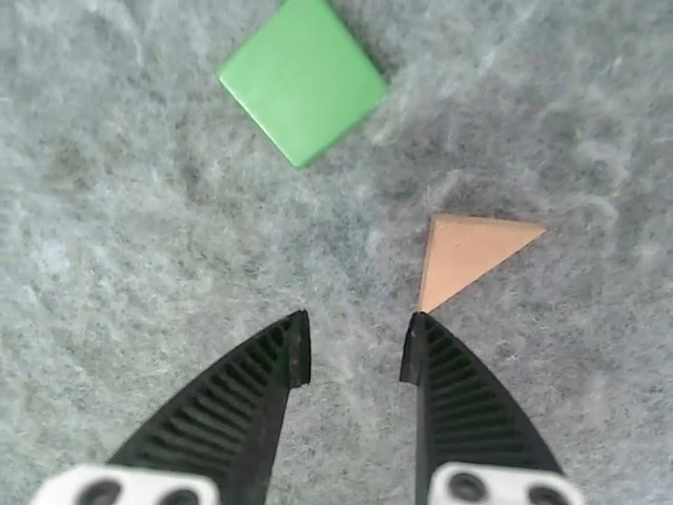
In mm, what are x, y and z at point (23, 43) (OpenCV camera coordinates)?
(-93, -60, 135)

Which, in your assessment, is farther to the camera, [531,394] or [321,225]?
[531,394]

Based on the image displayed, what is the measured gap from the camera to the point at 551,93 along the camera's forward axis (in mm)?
141

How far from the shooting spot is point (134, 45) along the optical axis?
0.136m

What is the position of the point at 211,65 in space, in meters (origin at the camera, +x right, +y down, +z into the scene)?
(-0.039, -0.054, 0.138)

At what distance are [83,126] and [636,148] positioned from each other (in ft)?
0.554

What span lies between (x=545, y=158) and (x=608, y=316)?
6.4 cm

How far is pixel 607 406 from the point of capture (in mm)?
182

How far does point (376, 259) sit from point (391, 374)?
0.152 feet

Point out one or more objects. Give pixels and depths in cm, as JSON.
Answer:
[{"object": "tan triangle", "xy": [466, 254], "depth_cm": 15.1}, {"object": "green square", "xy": [303, 78], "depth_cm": 13.0}]

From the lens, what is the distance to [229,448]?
8.3 centimetres

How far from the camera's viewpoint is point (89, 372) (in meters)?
0.176

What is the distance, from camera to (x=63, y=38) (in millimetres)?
135

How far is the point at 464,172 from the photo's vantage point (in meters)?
0.149

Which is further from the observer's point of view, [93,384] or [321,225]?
[93,384]

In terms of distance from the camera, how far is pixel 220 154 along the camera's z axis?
0.147 m

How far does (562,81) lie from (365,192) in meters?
0.066

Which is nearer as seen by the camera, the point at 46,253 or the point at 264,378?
the point at 264,378
